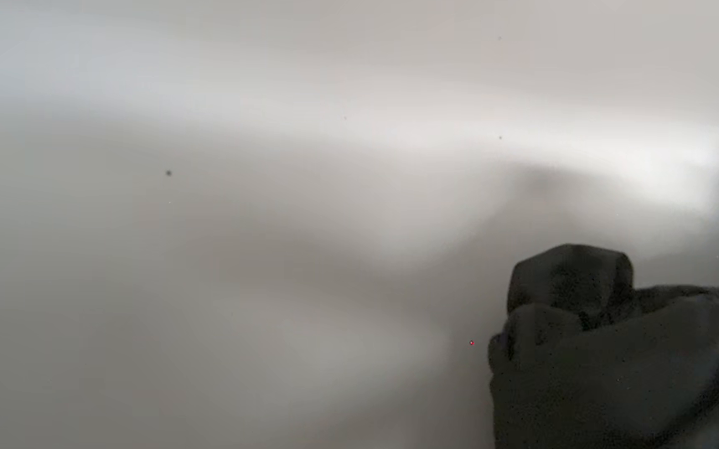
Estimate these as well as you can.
* **lens-to-point at column 49, row 402 distance (cm):** 11
* **the point at column 635, row 143 z-depth (cm):** 15
* **Euclidean the point at column 49, row 402–the point at column 325, row 361 (cm):** 5
